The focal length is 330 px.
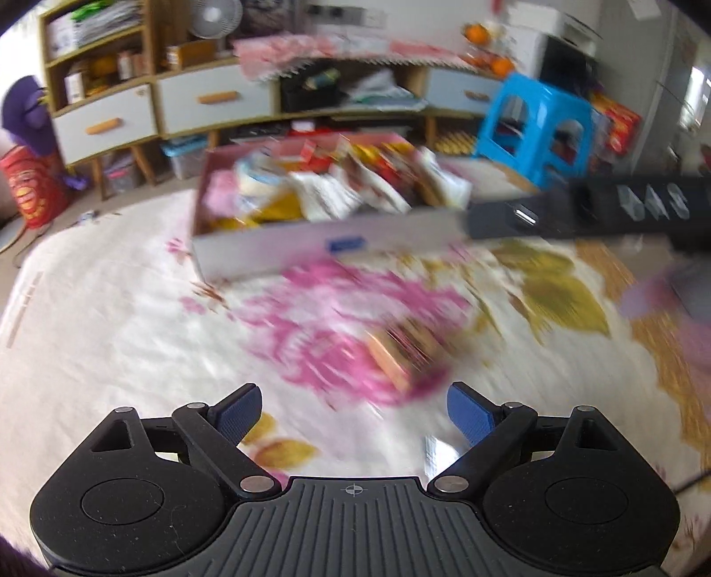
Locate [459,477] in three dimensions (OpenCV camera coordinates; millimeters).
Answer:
(22, 37, 62)

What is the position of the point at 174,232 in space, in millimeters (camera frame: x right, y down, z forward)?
(-191, -79, 307)

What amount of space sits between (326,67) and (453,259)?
936 millimetres

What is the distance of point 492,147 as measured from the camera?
41.93 inches

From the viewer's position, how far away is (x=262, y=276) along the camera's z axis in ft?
0.89

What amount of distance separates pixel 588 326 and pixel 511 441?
0.26 m

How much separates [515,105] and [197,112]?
4.139ft

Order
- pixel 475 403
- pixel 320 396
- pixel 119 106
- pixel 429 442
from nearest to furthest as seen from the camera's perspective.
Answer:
1. pixel 475 403
2. pixel 429 442
3. pixel 320 396
4. pixel 119 106

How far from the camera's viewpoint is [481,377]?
216 millimetres

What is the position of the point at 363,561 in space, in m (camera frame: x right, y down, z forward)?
(0.001, 0.039, 0.040)

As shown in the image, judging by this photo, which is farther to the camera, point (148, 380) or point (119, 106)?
point (119, 106)

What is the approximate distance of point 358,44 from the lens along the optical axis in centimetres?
85.6

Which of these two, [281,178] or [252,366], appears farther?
[281,178]

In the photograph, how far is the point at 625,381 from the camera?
0.22 m

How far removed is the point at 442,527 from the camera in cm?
4.7

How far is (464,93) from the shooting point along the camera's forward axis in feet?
3.45

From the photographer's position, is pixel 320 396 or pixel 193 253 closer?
pixel 320 396

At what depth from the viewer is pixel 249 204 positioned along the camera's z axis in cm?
24.5

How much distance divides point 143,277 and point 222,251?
0.325 feet

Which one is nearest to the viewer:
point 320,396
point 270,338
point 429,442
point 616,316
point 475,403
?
point 475,403

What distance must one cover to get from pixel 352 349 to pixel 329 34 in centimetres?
115.2

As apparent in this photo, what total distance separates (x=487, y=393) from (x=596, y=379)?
111mm

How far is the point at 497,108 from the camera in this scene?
1011 millimetres
